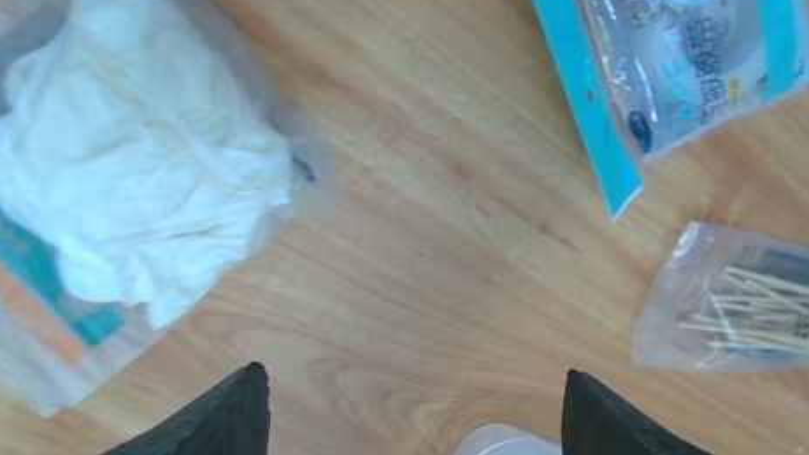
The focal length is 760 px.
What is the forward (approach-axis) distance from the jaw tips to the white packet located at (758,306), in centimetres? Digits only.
10.3
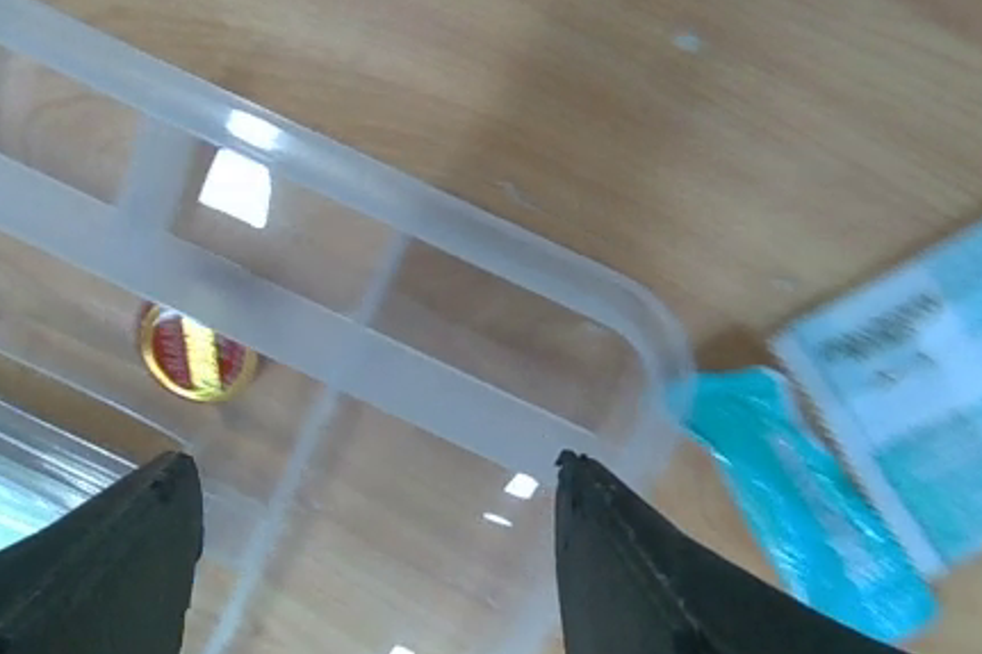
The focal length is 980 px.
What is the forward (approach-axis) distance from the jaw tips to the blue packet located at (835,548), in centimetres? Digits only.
1.3
